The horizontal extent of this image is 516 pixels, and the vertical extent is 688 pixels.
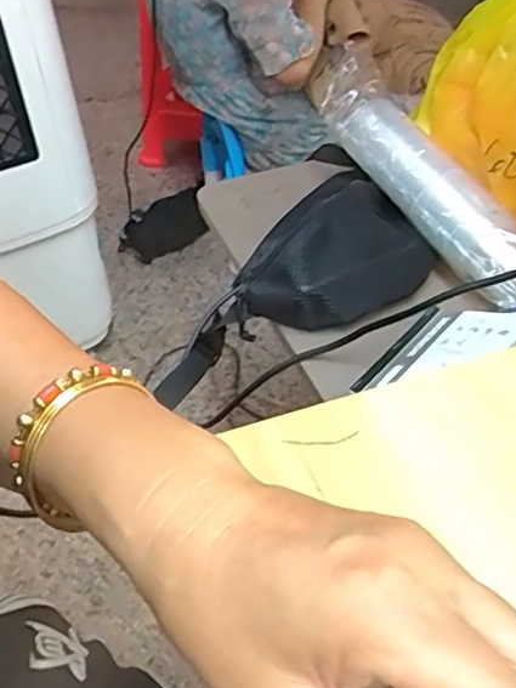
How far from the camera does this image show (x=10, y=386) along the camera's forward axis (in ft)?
0.86

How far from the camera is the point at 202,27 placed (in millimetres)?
1119

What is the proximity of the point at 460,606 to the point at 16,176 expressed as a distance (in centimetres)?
99.0

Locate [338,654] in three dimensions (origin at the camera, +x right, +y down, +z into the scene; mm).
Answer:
(20, 75, 169)

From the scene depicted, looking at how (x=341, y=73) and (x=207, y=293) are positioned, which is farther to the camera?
(x=207, y=293)

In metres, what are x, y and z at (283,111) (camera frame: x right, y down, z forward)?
(0.050, -0.456, 1.296)

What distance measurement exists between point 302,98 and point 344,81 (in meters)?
0.57

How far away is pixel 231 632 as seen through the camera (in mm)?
184

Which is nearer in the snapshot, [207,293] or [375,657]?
[375,657]

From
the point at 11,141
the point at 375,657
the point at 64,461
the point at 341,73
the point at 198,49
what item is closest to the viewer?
the point at 375,657

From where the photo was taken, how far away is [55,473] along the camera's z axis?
0.784 feet

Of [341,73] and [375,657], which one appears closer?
[375,657]

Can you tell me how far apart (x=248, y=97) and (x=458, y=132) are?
2.251 ft

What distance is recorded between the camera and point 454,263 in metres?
0.62

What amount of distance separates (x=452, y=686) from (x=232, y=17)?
113.3 centimetres

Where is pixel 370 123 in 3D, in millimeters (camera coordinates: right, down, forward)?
(116, -228, 682)

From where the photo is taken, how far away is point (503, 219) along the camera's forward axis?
1.957 feet

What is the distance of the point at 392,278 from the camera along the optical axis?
616mm

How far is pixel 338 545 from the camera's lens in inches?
7.18

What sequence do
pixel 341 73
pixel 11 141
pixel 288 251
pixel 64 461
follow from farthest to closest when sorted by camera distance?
1. pixel 11 141
2. pixel 341 73
3. pixel 288 251
4. pixel 64 461

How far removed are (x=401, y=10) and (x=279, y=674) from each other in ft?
6.21

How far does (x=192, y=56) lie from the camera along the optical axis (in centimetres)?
117.9

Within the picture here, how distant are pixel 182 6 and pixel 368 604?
115.1 cm
